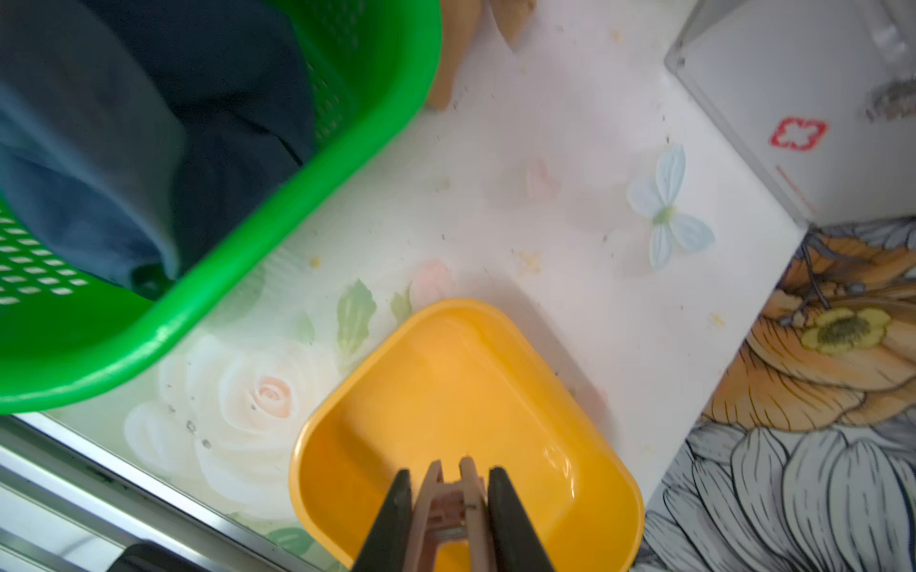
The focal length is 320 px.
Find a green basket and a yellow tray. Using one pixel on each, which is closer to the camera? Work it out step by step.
Green basket: at (84, 334), depth ≈ 14.7 cm
Yellow tray: at (456, 390), depth ≈ 26.8 cm
Depths: 14.7 < 26.8
Closer: green basket
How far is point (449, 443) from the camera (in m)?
0.27
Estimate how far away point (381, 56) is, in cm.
18.5
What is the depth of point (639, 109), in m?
0.31
